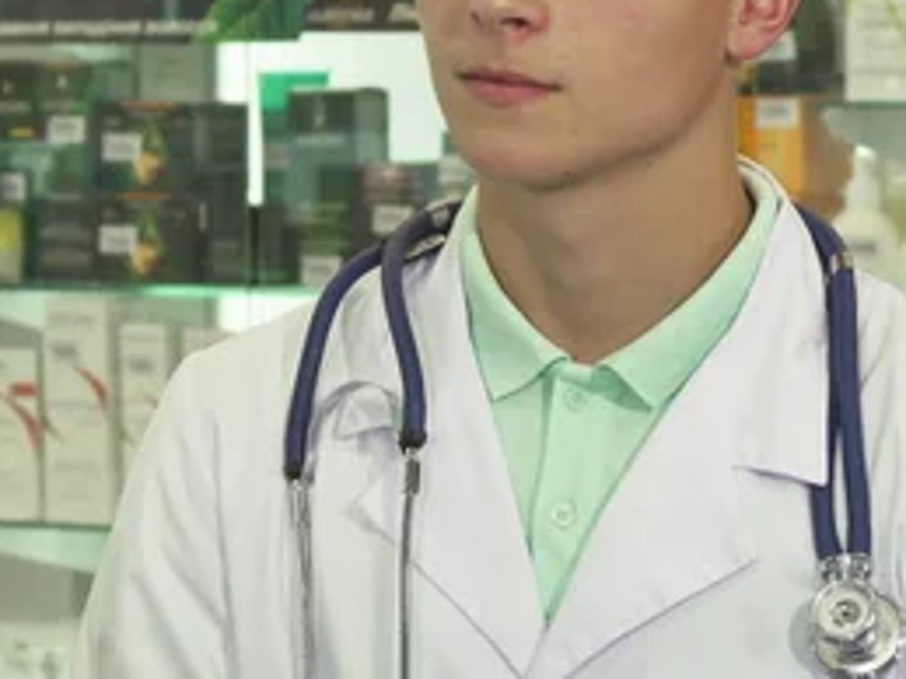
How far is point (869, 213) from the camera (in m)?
4.500
